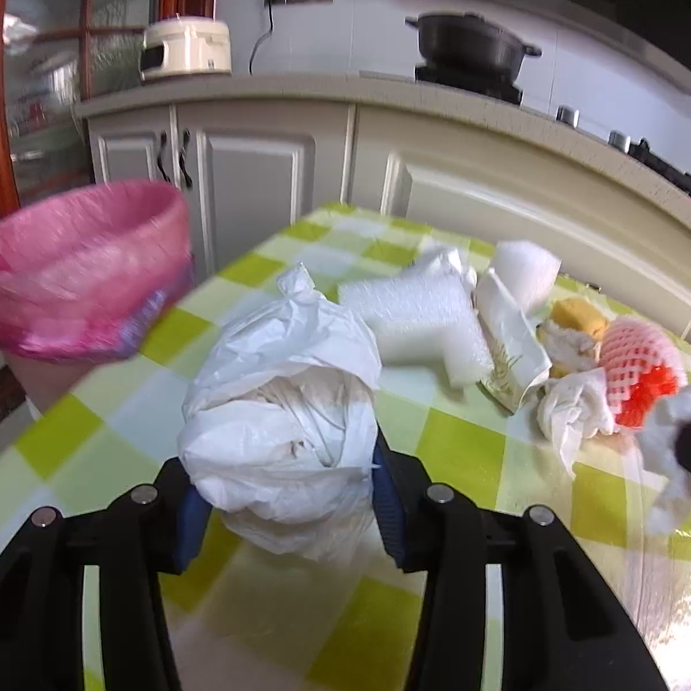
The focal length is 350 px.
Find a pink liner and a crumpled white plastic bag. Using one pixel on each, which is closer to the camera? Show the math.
Pink liner: pixel (77, 285), depth ≈ 19.3 cm
Crumpled white plastic bag: pixel (282, 411), depth ≈ 8.9 cm
Depths: 8.9 < 19.3
Closer: crumpled white plastic bag
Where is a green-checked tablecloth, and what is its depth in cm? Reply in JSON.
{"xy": [83, 439], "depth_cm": 17.8}
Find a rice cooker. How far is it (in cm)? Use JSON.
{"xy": [185, 49], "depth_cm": 67.8}
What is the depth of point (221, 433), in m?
0.083
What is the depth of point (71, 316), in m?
0.209
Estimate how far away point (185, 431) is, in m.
0.085
